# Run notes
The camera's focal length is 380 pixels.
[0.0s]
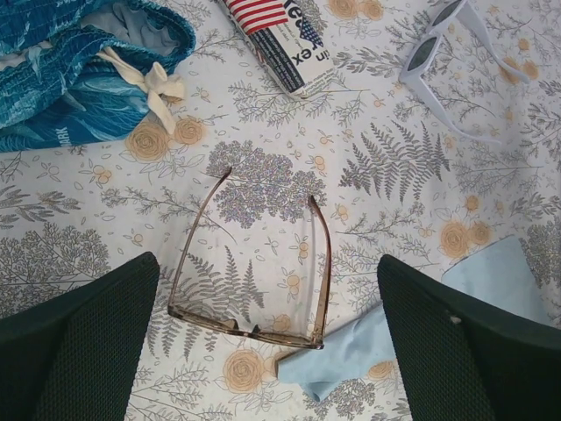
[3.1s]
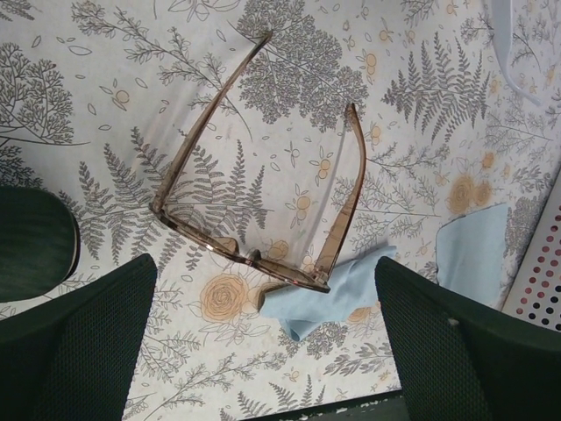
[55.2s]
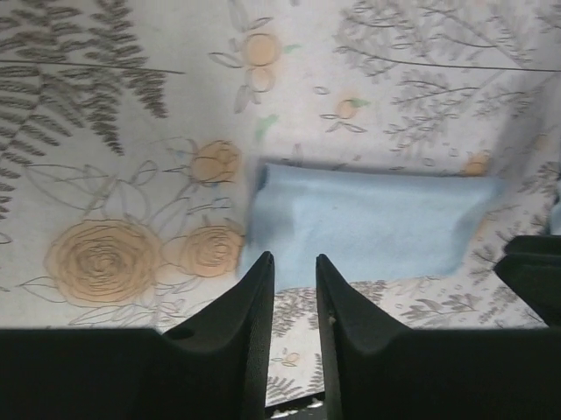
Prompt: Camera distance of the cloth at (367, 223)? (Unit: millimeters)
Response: 184

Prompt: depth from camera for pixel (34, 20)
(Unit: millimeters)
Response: 108

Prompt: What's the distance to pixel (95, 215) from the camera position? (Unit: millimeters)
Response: 138

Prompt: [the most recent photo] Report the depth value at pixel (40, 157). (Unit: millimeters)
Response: 124

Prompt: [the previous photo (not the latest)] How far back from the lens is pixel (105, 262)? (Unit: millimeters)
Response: 238

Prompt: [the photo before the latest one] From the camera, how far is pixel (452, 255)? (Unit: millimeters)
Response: 435

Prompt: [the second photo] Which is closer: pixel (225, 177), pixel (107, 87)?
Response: pixel (107, 87)

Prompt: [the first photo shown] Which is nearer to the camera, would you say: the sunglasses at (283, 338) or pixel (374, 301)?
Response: sunglasses at (283, 338)

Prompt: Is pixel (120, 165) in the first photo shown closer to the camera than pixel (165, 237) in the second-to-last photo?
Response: no

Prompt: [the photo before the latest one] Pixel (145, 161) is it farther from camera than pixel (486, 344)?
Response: yes

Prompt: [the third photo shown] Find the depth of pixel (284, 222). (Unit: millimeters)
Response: 167

